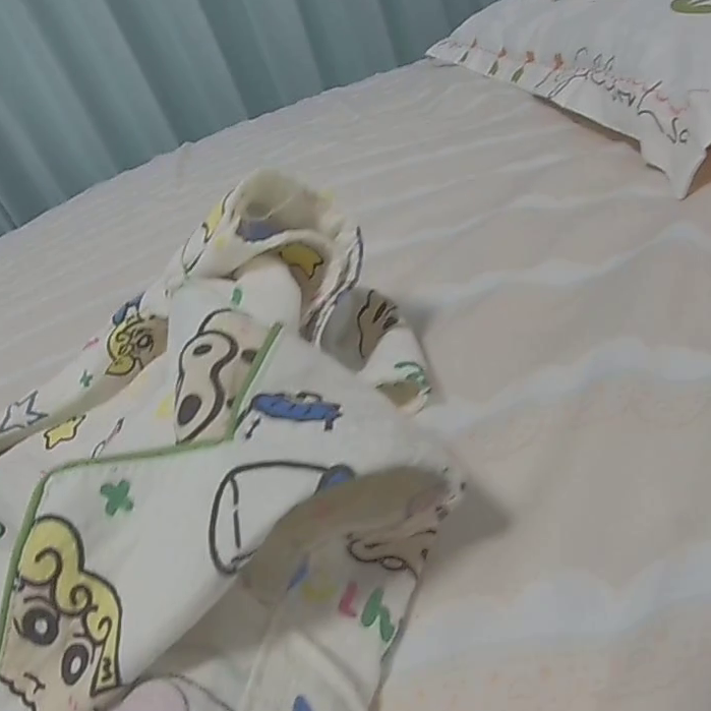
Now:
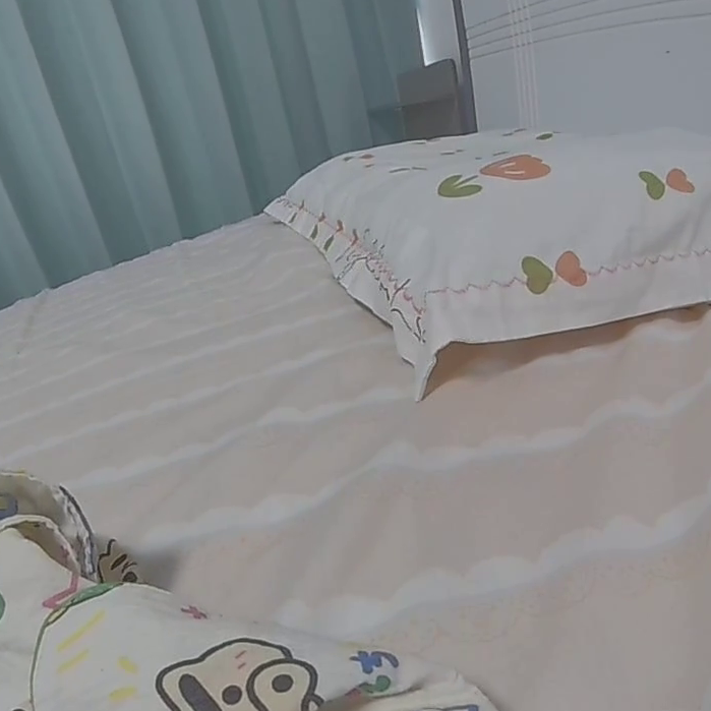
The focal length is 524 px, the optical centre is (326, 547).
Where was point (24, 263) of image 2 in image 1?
[154, 129]
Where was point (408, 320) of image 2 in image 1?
[662, 122]
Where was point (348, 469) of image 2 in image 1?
[629, 245]
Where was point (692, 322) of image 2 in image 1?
out of view
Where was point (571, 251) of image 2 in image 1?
out of view
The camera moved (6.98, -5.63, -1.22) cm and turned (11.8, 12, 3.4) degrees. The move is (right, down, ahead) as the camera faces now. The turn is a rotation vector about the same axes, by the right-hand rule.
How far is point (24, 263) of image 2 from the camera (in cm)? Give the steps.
Same point in image 1: (154, 129)
Lens distortion: too large to triangulate
Depth ≈ 116.7 cm
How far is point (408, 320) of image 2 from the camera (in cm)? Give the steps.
Same point in image 1: (662, 122)
Lens distortion: too large to triangulate
Depth ≈ 29.7 cm
